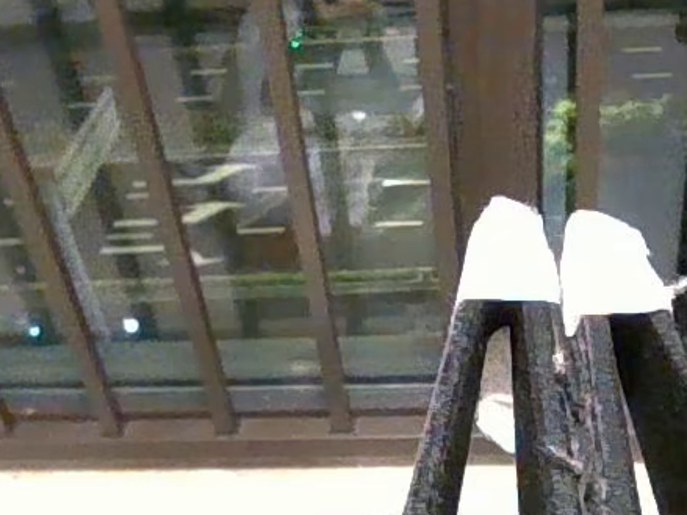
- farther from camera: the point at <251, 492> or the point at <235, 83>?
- the point at <251, 492>
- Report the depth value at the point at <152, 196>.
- ~937 mm
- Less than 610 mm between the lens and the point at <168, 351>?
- no
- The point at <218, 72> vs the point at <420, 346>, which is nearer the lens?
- the point at <218, 72>
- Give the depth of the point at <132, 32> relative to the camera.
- ~833 mm
